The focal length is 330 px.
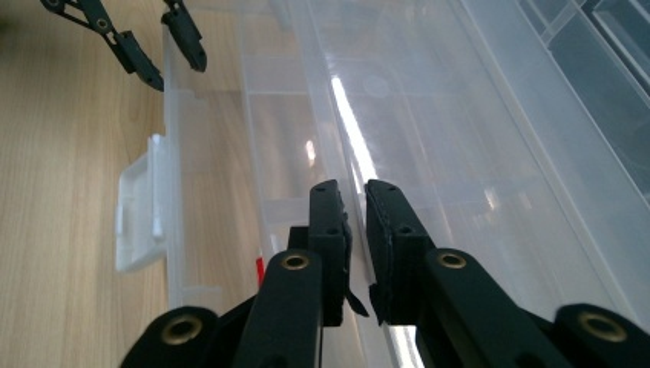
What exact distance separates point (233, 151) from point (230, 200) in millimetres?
50

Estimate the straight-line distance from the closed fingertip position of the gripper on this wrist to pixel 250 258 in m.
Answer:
0.18

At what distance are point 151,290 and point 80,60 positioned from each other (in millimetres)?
234

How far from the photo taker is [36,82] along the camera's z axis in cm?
29.4

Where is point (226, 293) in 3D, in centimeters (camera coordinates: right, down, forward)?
(-7.4, 8.3, 25.2)

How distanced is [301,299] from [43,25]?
0.41 metres

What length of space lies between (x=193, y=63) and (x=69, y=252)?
163 mm

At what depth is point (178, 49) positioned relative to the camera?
0.23 metres

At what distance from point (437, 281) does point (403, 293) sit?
0.051ft

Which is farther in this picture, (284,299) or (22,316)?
(22,316)

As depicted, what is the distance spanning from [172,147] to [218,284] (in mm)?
116

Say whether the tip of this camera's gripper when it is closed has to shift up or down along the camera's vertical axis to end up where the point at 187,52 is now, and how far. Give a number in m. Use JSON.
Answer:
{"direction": "up", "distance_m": 0.095}

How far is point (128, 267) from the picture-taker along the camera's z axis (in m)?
0.19

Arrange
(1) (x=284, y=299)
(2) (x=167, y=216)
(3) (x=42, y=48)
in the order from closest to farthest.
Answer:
(1) (x=284, y=299), (2) (x=167, y=216), (3) (x=42, y=48)

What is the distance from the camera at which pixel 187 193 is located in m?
0.28

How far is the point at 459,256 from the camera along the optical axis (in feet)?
0.24

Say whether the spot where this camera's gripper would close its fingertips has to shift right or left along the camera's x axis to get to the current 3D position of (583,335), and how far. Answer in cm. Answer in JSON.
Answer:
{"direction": "right", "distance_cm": 3.3}

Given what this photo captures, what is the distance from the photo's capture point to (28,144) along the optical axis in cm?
26.7

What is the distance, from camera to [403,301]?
3.14 inches

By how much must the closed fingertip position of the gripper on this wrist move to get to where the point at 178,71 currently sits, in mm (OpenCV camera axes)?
(-107, -83, 112)

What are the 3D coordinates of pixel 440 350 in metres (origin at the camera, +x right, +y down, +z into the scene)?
(0.024, 0.034, 0.068)

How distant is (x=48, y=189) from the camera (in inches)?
10.05

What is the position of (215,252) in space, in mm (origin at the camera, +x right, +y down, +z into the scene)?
(-86, 54, 264)

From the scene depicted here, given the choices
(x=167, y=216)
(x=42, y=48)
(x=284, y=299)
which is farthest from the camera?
(x=42, y=48)

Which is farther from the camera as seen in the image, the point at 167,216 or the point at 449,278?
the point at 167,216

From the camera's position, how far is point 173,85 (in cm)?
21.1

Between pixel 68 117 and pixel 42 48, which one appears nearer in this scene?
pixel 68 117
